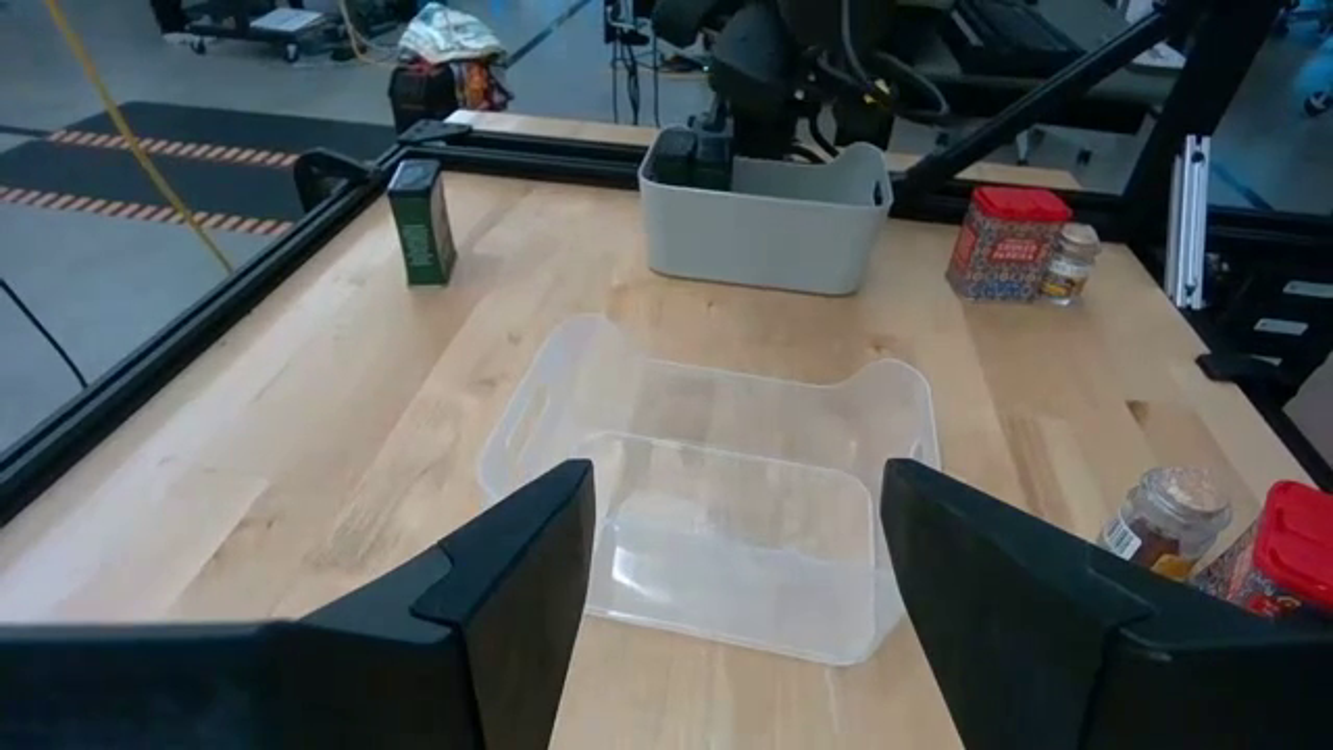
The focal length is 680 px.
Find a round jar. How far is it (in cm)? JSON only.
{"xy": [1173, 517], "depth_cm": 31.9}
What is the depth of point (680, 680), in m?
0.298
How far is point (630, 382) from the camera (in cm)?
45.4
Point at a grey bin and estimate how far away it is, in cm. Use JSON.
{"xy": [784, 232], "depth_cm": 51.0}
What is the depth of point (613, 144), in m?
0.732
